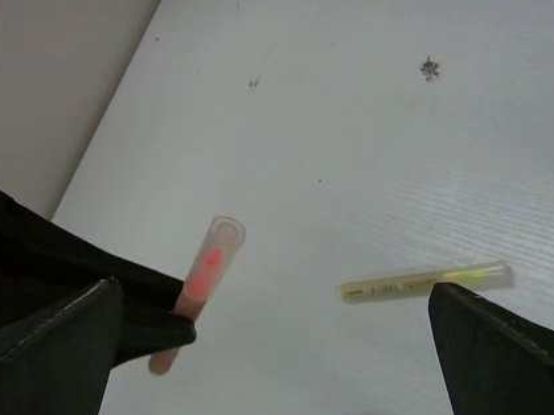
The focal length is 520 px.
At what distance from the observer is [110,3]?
28.36 inches

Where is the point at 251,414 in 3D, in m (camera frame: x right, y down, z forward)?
(-0.019, 0.156, 0.387)

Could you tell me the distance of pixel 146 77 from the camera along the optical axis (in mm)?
699

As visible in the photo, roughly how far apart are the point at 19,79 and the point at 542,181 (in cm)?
61.6

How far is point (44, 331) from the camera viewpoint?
102mm

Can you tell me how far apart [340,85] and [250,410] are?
28.3 cm

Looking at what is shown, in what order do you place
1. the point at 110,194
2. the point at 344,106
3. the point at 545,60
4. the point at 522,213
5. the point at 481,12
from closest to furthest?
the point at 522,213 → the point at 545,60 → the point at 481,12 → the point at 344,106 → the point at 110,194

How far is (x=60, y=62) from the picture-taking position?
2.269ft

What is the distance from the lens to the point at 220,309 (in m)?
0.450

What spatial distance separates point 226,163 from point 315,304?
192 mm

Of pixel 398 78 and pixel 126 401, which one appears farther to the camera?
pixel 126 401

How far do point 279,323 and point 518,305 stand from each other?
0.176 m

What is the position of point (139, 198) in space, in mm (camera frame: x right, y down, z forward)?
(-157, -10, 596)

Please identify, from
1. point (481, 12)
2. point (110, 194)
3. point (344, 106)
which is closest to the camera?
point (481, 12)

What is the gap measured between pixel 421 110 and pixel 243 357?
0.778 ft

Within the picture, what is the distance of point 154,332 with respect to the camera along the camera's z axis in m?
0.198

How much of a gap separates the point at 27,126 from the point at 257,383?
48.7cm

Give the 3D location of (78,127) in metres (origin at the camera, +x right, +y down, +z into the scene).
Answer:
(-0.278, -0.112, 0.728)

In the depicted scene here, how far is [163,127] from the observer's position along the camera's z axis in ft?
2.038

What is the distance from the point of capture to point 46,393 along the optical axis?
0.101 meters

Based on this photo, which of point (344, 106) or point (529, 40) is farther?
point (344, 106)

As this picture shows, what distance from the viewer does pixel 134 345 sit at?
0.203 m

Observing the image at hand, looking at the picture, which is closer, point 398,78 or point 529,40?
point 529,40
